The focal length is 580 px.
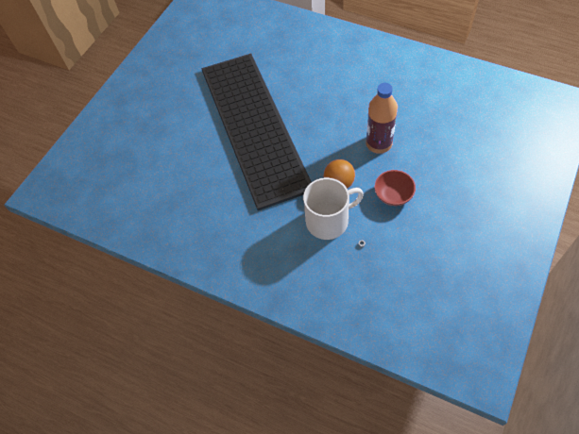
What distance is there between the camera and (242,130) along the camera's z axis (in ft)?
4.323

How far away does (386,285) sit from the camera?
112.4cm

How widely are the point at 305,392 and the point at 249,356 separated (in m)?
0.233

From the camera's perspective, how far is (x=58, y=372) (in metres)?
2.042

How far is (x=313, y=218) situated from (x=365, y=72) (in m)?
0.474

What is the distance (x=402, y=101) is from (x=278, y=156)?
332mm

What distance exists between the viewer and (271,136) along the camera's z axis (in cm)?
130.4

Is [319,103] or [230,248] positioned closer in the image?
[230,248]

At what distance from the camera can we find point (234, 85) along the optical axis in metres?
1.388

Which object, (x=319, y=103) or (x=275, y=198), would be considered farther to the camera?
(x=319, y=103)

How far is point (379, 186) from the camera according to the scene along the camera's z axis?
122.3 cm

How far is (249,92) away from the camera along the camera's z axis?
1.377 meters

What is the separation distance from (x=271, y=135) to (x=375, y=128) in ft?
0.790

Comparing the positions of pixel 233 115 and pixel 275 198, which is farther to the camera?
pixel 233 115

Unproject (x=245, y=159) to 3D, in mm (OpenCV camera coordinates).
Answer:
(-97, -126, 1277)

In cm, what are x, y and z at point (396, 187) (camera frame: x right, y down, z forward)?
(22.9, -6.4, 123.0)

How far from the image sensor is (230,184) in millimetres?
1267
